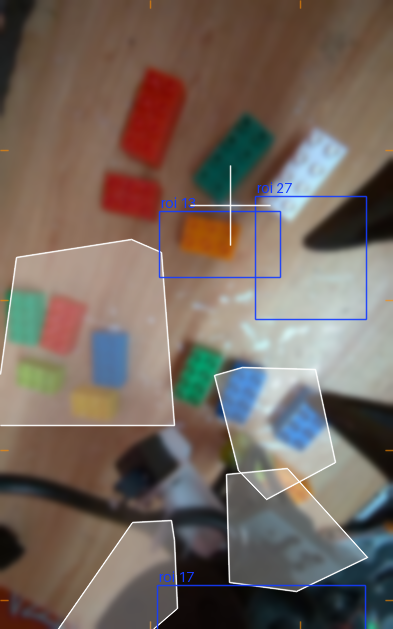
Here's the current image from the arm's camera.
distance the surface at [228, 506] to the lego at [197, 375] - 111 mm
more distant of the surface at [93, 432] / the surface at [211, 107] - the surface at [93, 432]
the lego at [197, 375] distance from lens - 239 mm
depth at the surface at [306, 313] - 226 mm
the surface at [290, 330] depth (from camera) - 232 mm
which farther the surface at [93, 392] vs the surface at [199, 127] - the surface at [93, 392]
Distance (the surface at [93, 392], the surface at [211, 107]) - 320 mm
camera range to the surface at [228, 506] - 174 mm
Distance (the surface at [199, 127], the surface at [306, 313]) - 201 mm
